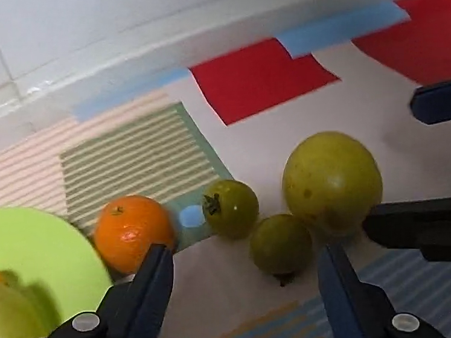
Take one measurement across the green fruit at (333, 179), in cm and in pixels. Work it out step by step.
Real span ≈ 4.4 cm
Opposite edges: (302, 219), (361, 145)
Span in the image = √((361 − 302)² + (219 − 145)²) = 95 px
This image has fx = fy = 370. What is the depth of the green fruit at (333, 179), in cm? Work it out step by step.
Distance from the camera = focal length × real span ÷ span in the image = 370 × 4.4 ÷ 95 = 17.1 cm
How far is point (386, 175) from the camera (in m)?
0.21
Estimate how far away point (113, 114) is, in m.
0.29
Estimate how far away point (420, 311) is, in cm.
14.2
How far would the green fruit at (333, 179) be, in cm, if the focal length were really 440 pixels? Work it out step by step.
Distance from the camera = focal length × real span ÷ span in the image = 440 × 4.4 ÷ 95 = 20.4 cm
